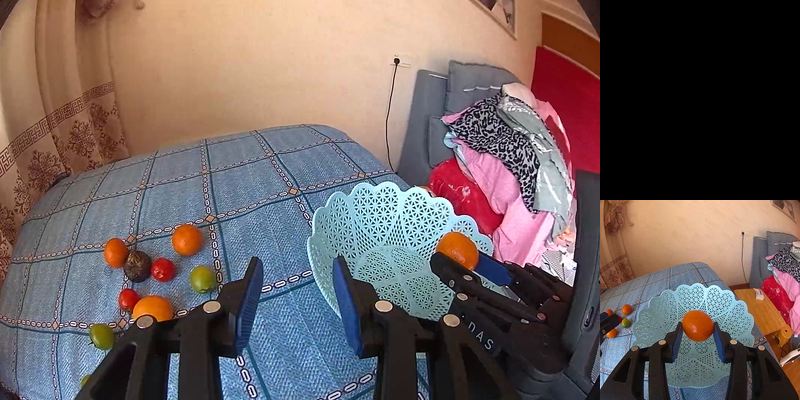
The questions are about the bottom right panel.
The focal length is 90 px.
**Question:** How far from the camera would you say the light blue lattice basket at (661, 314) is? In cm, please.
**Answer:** 20.5 cm

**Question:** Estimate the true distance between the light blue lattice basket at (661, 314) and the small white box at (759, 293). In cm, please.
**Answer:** 97.2 cm

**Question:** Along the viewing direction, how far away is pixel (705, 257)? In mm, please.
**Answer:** 1103 mm

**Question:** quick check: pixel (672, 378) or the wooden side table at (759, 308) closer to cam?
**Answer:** pixel (672, 378)

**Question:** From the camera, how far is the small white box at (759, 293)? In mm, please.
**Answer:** 857 mm

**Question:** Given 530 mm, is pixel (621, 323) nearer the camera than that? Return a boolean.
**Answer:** true

